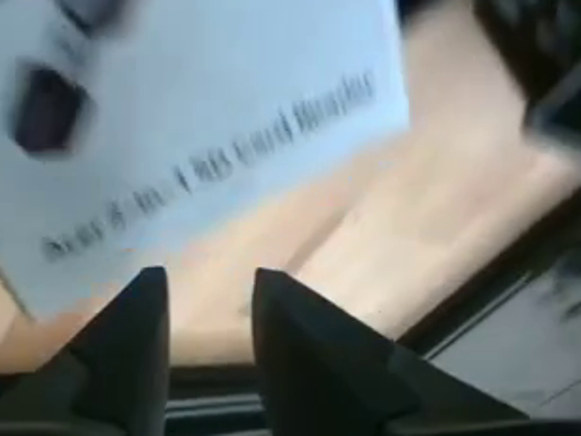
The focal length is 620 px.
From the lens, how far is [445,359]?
0.432 metres

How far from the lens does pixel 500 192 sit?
33.0cm

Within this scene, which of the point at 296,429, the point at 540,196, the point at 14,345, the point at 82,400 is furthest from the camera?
the point at 540,196

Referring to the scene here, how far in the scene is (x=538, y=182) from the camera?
1.112ft

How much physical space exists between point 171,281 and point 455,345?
223mm

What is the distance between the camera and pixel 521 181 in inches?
12.99

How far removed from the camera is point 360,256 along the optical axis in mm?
325

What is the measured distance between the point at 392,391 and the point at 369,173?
0.208 m

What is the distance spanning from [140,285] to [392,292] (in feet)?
0.954

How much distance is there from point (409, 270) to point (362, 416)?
297 millimetres

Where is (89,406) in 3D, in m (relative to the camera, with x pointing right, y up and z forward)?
(-0.020, -0.019, 0.059)

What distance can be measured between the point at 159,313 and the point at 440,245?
0.281m

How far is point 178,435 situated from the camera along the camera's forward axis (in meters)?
0.380

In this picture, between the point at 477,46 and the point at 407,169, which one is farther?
the point at 407,169

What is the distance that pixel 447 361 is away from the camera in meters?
0.433

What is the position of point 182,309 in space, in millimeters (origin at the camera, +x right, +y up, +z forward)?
(-52, -44, 295)

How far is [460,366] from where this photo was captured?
0.446m

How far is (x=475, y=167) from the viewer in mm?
303

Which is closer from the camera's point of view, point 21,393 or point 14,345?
point 21,393

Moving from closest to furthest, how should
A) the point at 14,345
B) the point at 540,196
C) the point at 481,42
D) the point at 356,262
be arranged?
the point at 481,42, the point at 14,345, the point at 356,262, the point at 540,196

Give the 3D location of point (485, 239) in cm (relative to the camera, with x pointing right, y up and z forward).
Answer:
(10.4, -1.1, 36.6)

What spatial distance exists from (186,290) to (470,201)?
14.7 cm
